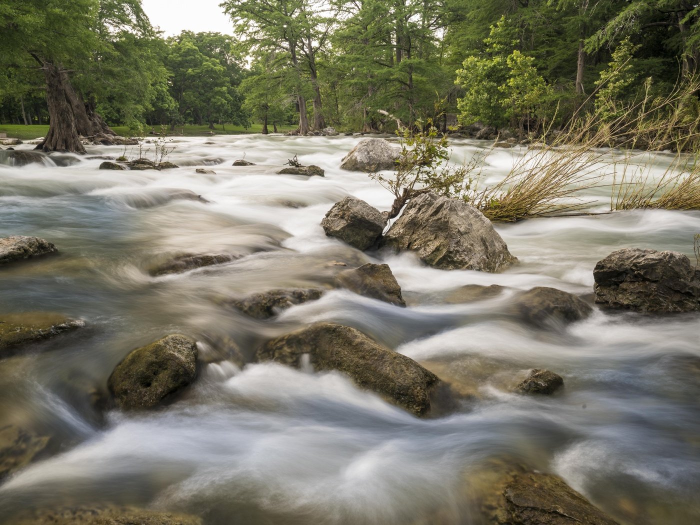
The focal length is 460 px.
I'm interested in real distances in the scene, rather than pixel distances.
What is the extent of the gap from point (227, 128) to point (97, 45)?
53618 mm

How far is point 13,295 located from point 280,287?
2.17 metres

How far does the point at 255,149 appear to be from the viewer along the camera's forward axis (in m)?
20.2

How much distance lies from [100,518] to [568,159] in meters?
6.74

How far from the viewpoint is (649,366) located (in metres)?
3.53

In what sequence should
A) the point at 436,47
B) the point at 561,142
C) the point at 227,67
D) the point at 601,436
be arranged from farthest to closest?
the point at 227,67, the point at 436,47, the point at 561,142, the point at 601,436

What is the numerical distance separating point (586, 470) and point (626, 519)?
33 centimetres

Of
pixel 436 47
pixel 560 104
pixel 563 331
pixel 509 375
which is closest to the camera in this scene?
pixel 509 375

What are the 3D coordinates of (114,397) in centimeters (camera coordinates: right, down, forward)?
(-143, 82, 280)

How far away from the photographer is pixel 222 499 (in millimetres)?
2158

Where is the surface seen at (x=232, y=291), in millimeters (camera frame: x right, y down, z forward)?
(-1131, 281, 4445)

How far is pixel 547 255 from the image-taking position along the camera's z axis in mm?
6309

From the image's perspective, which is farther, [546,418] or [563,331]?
[563,331]

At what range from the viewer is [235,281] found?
187 inches

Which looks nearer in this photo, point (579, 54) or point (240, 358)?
point (240, 358)

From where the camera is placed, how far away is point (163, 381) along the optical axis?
9.25 feet

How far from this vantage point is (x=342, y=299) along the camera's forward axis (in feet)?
14.6

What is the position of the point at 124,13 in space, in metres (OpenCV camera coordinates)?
(-10.44, -11.50, 21.41)

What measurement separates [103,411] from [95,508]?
86 centimetres

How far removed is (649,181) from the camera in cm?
1204

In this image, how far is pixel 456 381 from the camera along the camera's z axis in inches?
129

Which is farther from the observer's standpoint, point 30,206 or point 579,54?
point 579,54

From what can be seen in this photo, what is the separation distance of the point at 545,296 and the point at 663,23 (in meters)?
22.7
